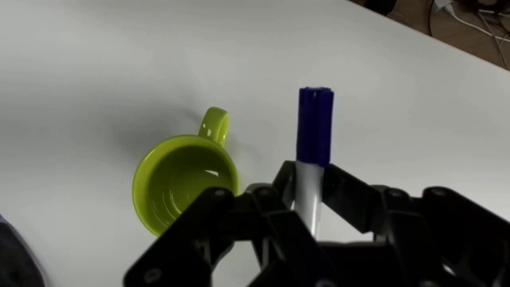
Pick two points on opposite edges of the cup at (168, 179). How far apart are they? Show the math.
Real span ≈ 8.2 cm
Edge pixels: (132, 199), (225, 150)
Apparent span = √((225 - 132)² + (199 - 150)²) = 105 px
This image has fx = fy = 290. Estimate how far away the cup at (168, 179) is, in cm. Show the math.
Distance from the camera = focal length × real span / apparent span = 290 × 8.2 / 105 = 22.6 cm
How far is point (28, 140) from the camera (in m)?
0.330
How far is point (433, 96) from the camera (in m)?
0.346
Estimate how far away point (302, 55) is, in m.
0.351
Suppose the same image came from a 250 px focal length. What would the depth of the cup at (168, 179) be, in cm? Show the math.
Distance from the camera = focal length × real span / apparent span = 250 × 8.2 / 105 = 19.5 cm
